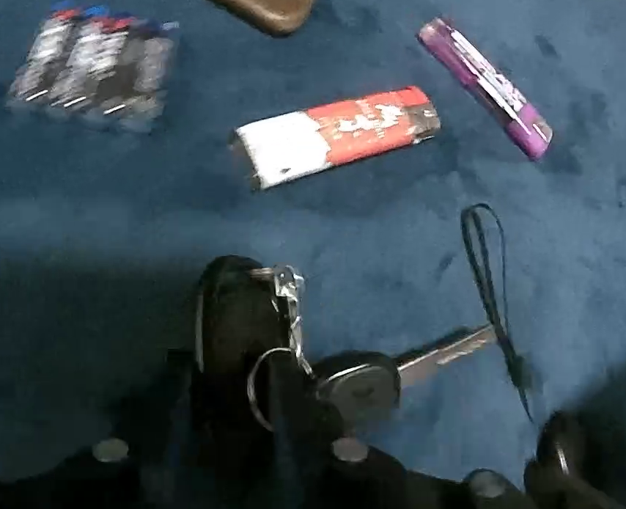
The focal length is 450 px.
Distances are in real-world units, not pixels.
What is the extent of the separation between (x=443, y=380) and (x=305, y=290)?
0.059 metres

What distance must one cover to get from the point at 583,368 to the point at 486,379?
6.4 cm

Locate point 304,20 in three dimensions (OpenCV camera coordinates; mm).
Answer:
(0, -98, 172)

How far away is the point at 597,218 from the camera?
8.01 inches

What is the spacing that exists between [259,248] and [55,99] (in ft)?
0.265

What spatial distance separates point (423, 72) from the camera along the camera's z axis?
0.186 metres

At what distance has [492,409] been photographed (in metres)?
0.153

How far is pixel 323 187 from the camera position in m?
0.151

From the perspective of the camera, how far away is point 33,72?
0.117 m

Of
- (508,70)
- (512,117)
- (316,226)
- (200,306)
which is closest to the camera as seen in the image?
(200,306)

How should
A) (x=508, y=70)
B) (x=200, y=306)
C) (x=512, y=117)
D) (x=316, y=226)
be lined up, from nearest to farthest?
(x=200, y=306)
(x=316, y=226)
(x=512, y=117)
(x=508, y=70)

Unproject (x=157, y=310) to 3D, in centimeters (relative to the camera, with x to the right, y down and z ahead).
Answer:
(-4.4, 1.6, 12.2)

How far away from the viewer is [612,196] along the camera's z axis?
0.705 feet

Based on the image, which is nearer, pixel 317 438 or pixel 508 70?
pixel 317 438

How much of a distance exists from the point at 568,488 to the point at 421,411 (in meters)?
0.077

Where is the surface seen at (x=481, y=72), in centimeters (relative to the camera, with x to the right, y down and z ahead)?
(8.1, -8.2, 18.7)

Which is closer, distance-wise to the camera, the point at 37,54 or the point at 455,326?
the point at 37,54

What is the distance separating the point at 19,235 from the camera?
0.364 ft

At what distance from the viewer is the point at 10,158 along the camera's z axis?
115 mm

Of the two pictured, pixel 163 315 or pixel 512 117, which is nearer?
pixel 163 315

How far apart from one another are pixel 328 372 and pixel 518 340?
3.47 inches

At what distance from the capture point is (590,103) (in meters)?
0.234

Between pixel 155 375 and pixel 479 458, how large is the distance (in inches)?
4.64
